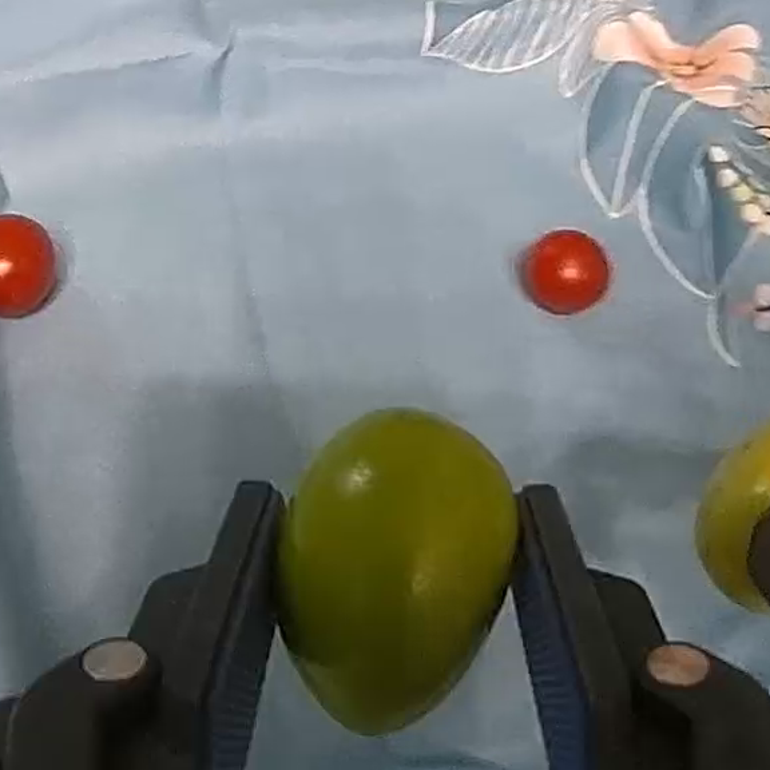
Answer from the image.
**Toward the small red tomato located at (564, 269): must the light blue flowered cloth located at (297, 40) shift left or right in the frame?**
Right

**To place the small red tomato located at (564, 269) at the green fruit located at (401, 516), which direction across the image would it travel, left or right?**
Left

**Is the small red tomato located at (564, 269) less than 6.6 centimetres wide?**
Yes

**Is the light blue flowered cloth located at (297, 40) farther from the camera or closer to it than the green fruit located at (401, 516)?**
Farther

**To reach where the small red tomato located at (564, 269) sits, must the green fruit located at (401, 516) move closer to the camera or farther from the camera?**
Farther

